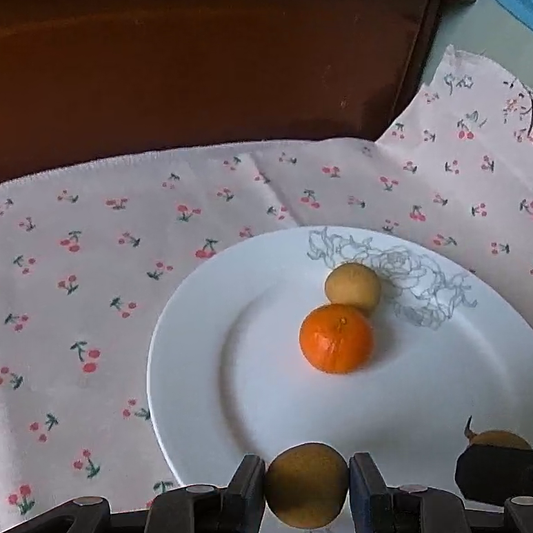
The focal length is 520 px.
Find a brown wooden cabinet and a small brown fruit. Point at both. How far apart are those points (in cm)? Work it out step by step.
Brown wooden cabinet: at (104, 53), depth ≈ 24.6 cm
Small brown fruit: at (352, 287), depth ≈ 24.1 cm
Difference in the image plane ≈ 19.9 cm
Depth difference = 24.6 − 24.1 = 0.5 cm
Straight-line distance = √(difference in the image plane² + depth difference²) = √(19.9² + 0.5²) = 19.9 cm
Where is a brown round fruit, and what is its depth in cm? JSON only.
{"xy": [307, 494], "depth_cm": 13.9}
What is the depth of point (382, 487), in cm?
11.7
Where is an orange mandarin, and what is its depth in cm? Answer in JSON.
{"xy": [335, 339], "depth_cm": 21.8}
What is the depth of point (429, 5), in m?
0.31
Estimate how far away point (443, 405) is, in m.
0.23
